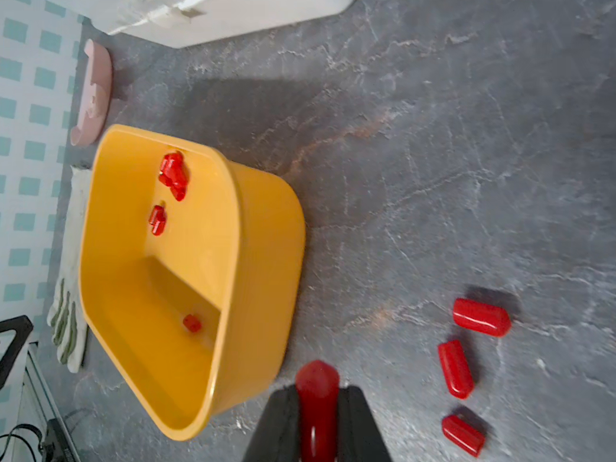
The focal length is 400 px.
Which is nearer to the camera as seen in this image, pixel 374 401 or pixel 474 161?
pixel 474 161

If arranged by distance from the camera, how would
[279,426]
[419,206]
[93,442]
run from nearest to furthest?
[279,426] → [419,206] → [93,442]

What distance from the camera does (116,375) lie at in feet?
1.563

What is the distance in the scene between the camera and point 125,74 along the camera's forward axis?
510 millimetres

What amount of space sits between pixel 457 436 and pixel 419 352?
3.7cm

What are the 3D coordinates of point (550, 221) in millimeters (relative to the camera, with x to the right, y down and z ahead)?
(101, -4, 163)

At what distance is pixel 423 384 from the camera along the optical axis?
203mm

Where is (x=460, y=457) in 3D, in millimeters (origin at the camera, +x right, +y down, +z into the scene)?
(70, 96, 190)

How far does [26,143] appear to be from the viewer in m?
0.695

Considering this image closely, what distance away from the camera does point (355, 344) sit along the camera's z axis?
23.3 cm

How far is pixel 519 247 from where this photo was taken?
0.172 m

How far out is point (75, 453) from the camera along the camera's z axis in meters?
0.562

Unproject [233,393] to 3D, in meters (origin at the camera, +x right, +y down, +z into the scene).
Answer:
(-0.042, 0.084, 0.233)

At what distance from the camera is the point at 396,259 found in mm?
215

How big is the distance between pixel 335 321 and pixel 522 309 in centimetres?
10.6

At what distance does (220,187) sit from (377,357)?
0.186 metres

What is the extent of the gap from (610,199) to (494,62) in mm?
75

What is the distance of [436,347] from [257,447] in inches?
5.55

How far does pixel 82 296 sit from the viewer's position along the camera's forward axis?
374mm

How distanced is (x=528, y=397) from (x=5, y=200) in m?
0.815

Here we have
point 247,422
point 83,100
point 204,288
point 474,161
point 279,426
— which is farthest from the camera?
point 83,100

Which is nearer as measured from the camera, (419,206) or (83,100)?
(419,206)

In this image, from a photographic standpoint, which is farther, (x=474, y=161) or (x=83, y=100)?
(x=83, y=100)
